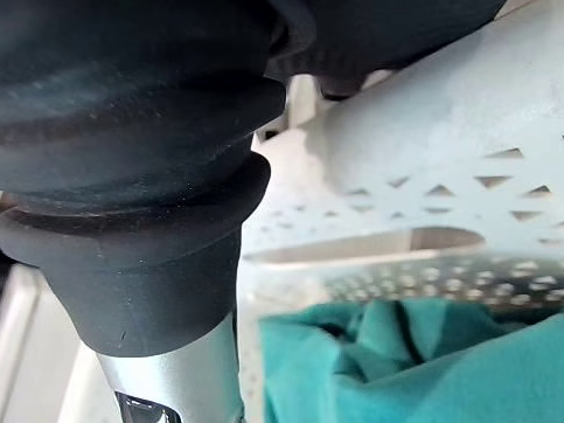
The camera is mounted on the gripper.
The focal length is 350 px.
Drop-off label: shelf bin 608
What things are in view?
Black ribbed sleeve, silver part, white perforated basket, teal cloth
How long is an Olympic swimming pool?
An Olympic swimming pool is 50 metres long.
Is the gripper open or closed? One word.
Unclear
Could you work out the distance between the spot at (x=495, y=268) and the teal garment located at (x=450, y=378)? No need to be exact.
50 millimeters.
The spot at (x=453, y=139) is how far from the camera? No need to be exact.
83 millimeters.
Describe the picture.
A black ribbed sleeve with a silver end is in the foreground, beside a white plastic basket with patterned holes and a crumpled teal cloth.
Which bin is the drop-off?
Shelf bin 608
